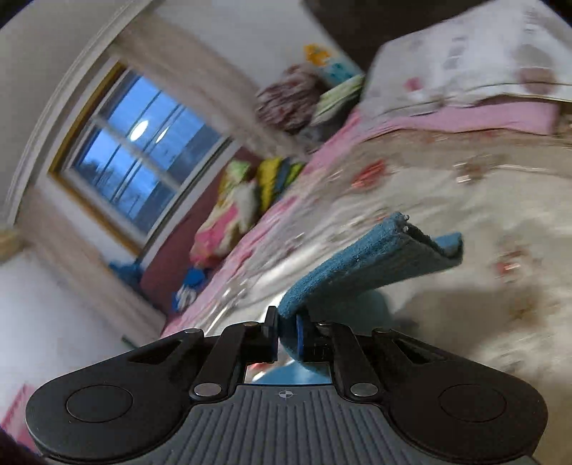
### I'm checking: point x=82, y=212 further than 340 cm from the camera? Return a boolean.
False

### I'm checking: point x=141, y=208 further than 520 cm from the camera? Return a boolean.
False

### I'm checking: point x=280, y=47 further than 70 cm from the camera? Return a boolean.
True

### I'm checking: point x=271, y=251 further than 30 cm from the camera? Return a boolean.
True

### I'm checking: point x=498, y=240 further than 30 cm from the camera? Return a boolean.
False

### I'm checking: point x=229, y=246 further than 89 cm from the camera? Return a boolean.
True

